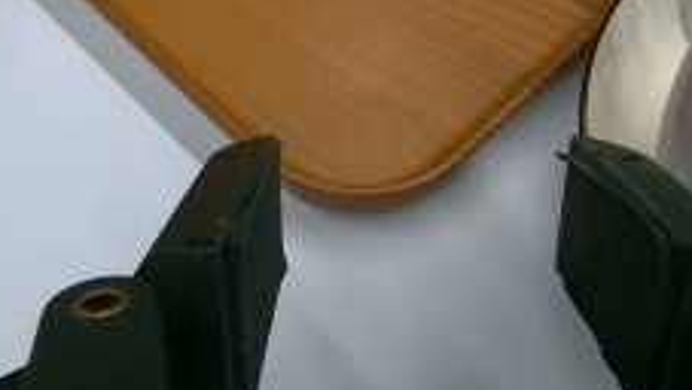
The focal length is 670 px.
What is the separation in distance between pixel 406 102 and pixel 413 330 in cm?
6.4

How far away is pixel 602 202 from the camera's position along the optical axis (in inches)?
3.42

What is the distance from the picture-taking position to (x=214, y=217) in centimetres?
8.0

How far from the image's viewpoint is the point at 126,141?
180 millimetres

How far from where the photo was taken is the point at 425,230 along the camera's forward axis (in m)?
0.170

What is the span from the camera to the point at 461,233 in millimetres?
170

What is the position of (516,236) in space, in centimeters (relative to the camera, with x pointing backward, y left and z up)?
(-16.9, -4.4, -1.0)

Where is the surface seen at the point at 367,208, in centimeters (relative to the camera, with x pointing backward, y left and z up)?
(-17.2, -0.6, -0.3)

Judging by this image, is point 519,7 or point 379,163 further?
point 519,7

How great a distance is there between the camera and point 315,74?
188mm

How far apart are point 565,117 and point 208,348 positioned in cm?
14.1

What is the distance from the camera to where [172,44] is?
19.2 cm

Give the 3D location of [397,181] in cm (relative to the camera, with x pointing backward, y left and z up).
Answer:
(-17.0, -1.3, 0.4)

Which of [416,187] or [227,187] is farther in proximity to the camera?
[416,187]

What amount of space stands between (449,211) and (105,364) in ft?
0.398

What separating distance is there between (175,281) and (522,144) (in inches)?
5.10

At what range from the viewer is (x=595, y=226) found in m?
0.089

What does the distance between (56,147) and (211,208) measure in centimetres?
11.4

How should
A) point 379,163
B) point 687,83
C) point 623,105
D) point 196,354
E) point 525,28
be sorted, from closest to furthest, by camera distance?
point 196,354 → point 687,83 → point 623,105 → point 379,163 → point 525,28

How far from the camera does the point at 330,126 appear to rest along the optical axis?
18.0cm

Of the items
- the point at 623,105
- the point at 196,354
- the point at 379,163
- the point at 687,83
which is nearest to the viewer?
the point at 196,354

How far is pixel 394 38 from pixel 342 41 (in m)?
0.015

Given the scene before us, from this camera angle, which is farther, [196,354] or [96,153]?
[96,153]
